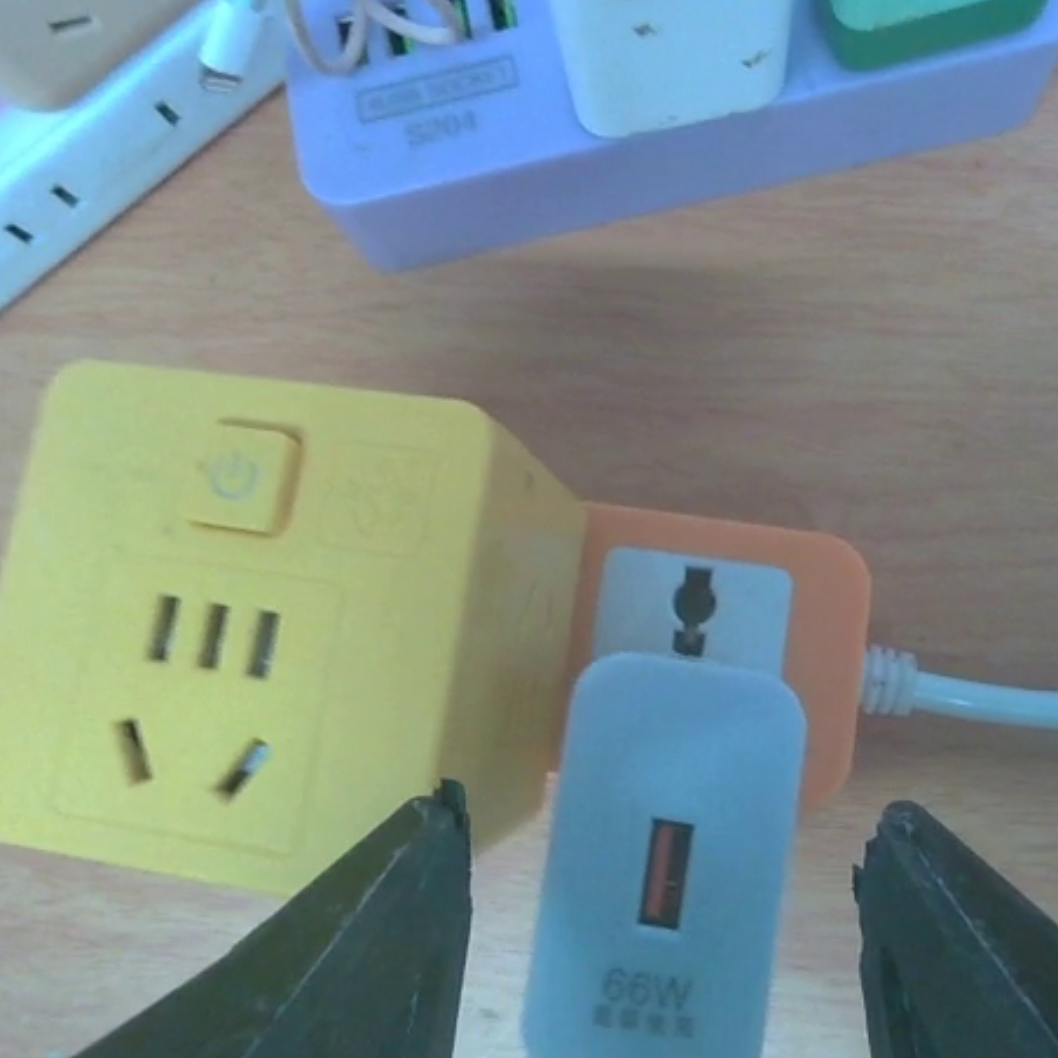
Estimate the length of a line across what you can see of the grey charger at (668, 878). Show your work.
Real size ≈ 2.7 cm
Opposite edges: (545, 860), (781, 896)
Apparent size = √((781 − 545)² + (896 − 860)²) = 239 px
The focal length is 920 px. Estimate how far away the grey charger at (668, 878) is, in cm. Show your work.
Distance from the camera = focal length × real size / apparent size = 920 × 2.7 / 239 = 10.4 cm
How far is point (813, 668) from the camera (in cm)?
14.9
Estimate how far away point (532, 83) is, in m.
0.181
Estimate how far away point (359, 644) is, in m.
0.104
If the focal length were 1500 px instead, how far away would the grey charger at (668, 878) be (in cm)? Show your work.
Distance from the camera = focal length × real size / apparent size = 1500 × 2.7 / 239 = 16.9 cm
